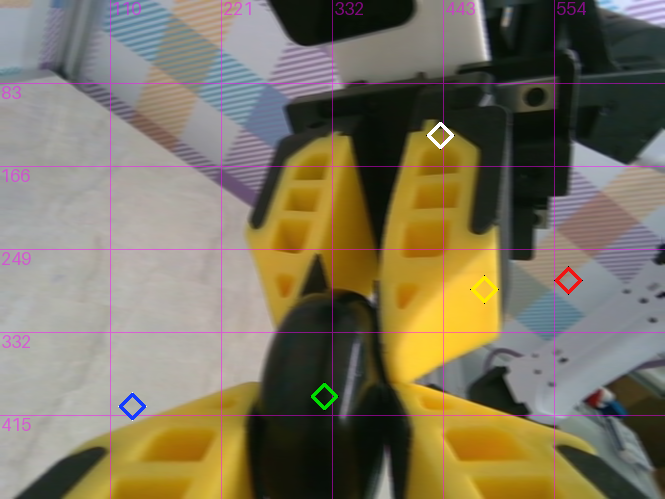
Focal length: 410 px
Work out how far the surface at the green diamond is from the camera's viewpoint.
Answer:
Approximately 6.6 cm.
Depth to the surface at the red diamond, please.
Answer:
It's about 72.2 cm away.
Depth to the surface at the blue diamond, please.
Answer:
It's 35.1 cm away.
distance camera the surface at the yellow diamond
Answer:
It's roughly 9.0 cm from the lens.
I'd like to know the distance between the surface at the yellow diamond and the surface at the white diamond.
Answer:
~4.2 cm
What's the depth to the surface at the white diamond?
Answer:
Roughly 10.7 cm from the viewpoint.
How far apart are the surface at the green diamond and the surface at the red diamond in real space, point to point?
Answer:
Roughly 78.5 cm in a straight line.
